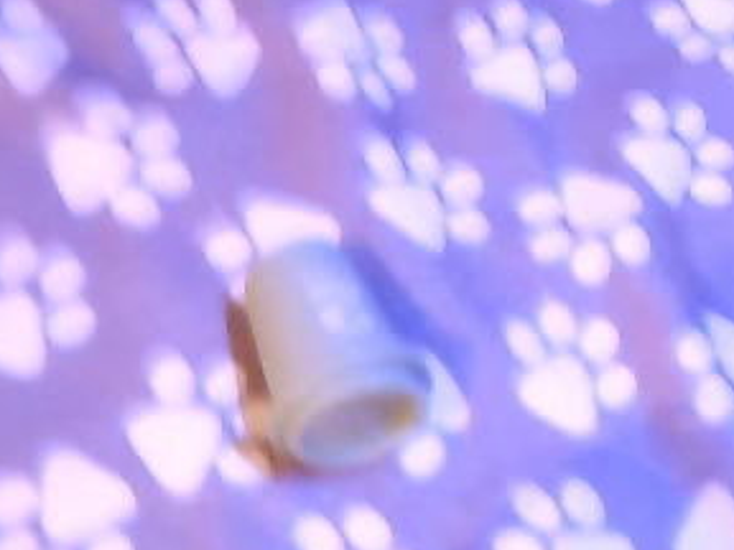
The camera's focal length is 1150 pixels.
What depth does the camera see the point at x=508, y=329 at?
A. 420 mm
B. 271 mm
B.
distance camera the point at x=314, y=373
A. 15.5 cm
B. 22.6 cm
B.
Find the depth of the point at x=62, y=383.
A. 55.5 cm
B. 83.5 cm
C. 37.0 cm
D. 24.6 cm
D.
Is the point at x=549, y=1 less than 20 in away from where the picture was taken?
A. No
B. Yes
B.
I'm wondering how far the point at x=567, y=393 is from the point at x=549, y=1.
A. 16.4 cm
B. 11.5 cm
B.
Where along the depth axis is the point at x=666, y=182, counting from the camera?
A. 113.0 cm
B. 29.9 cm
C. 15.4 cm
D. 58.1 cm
B.
